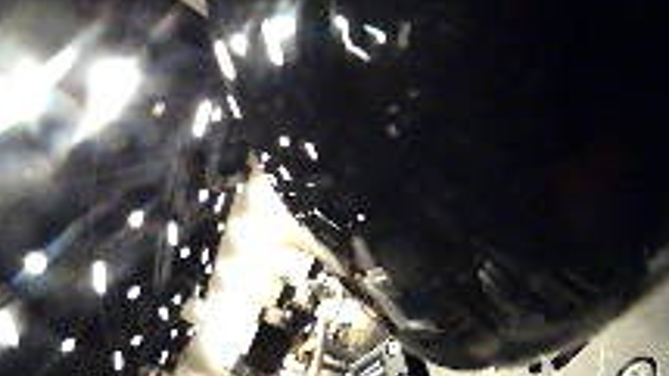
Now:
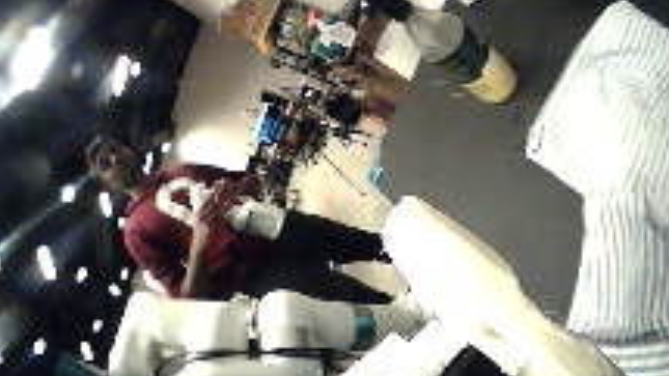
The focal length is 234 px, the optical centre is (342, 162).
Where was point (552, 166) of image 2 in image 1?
out of view
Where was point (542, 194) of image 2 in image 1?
out of view
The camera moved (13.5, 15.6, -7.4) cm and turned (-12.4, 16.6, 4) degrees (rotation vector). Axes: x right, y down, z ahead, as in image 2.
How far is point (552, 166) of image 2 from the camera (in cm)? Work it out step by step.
Same point in image 1: out of view, so can't triangulate
Depth: about 24.1 cm
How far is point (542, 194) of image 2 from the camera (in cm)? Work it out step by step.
Same point in image 1: out of view, so can't triangulate
Depth: about 25.5 cm
